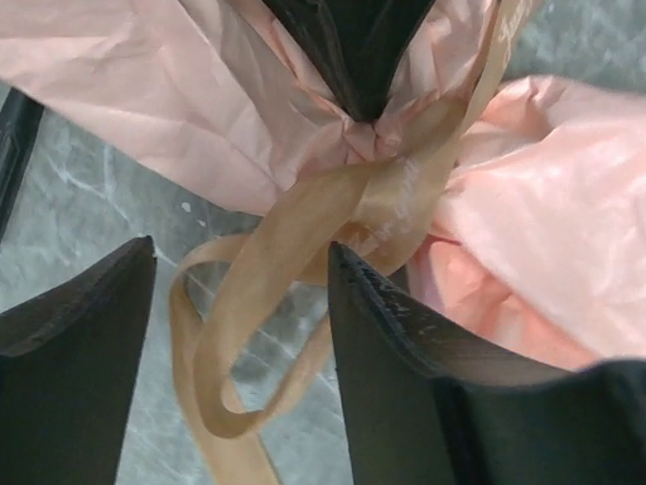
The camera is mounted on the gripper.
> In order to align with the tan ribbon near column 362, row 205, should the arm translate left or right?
Right.
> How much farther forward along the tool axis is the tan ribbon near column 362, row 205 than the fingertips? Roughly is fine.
3 cm.
